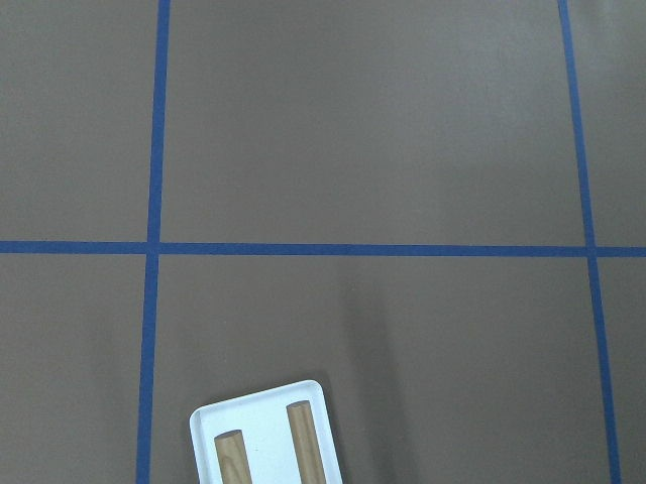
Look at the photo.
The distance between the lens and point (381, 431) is 0.387 m.
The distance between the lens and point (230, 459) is 0.241 m.
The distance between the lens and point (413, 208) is 0.424 m.
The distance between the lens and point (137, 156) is 0.393 m.
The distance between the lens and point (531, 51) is 0.472 m.
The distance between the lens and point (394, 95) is 0.440 m.
